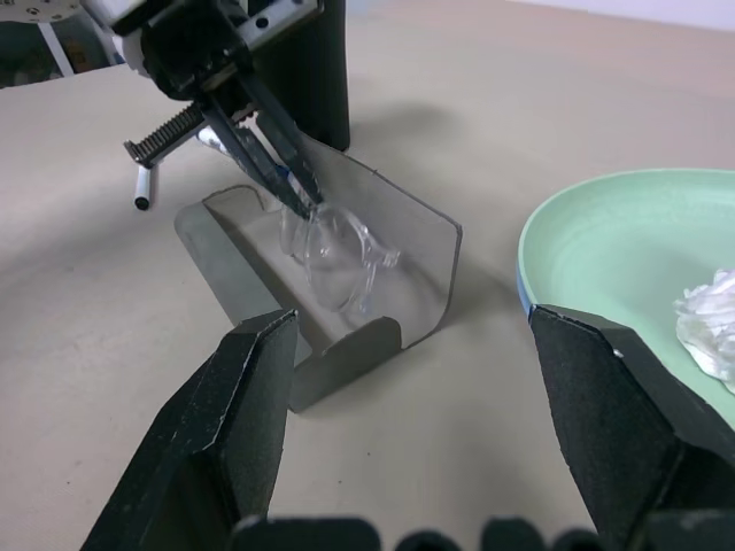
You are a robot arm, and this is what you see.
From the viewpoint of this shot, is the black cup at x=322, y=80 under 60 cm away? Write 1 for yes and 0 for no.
1

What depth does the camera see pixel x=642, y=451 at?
about 6.4 cm

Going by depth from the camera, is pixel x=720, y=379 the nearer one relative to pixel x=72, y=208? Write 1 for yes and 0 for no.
1

